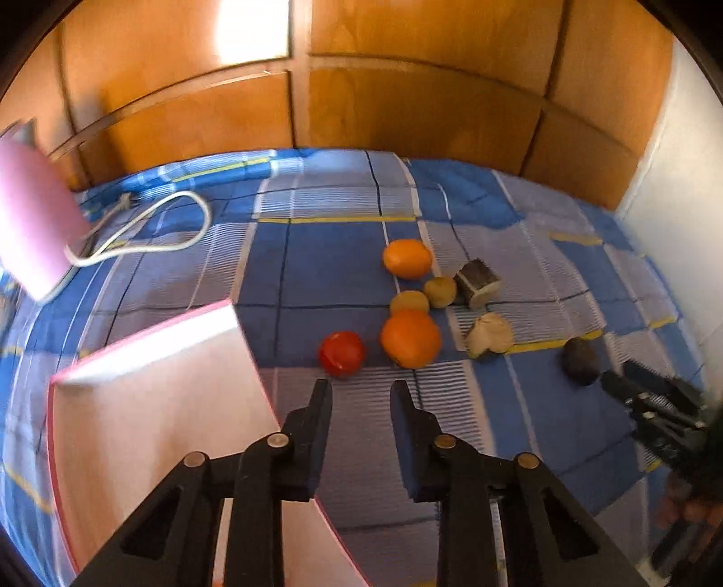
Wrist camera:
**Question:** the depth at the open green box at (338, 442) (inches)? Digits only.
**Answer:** Not in frame.

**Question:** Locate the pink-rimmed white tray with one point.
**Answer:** (149, 398)

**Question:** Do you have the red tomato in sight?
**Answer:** Yes.

